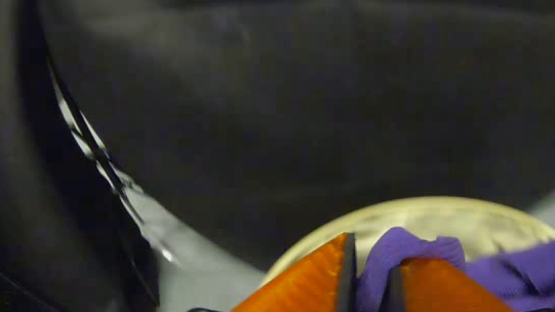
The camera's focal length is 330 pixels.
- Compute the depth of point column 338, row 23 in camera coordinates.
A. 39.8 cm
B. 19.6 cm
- A.
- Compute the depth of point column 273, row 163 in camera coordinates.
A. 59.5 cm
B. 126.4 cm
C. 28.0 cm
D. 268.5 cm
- A.
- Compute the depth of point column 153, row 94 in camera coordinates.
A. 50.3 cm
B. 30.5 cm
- A.
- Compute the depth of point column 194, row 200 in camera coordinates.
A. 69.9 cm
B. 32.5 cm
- A.
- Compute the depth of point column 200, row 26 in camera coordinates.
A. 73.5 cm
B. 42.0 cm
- B.
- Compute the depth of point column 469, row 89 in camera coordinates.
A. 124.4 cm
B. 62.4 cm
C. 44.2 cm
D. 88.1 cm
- C.
